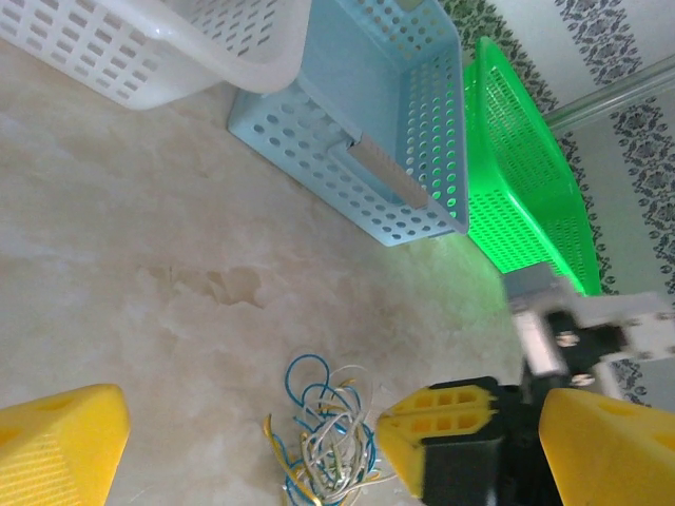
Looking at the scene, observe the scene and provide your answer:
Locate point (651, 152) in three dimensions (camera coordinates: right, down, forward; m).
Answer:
(0.546, -0.177, 0.698)

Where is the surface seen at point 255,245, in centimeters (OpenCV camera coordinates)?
(-5.2, -0.8, 29.0)

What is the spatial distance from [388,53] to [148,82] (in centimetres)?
38.3

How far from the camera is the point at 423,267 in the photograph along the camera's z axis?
448mm

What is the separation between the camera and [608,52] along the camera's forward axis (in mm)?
675

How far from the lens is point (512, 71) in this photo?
576 mm

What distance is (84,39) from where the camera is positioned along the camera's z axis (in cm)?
18.4

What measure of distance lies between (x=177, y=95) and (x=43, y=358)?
0.471 feet

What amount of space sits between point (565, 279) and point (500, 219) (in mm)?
331

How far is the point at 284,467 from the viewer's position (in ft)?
0.816

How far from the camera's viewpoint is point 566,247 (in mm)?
670

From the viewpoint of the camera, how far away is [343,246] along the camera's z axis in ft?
1.179

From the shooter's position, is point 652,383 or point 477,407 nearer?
point 477,407

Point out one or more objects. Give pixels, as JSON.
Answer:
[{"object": "cables", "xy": [322, 432]}]

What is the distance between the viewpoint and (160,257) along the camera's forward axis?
0.776 feet

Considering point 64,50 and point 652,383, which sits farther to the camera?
point 652,383

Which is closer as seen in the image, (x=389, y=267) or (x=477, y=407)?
(x=477, y=407)

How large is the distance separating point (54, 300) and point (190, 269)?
73 millimetres
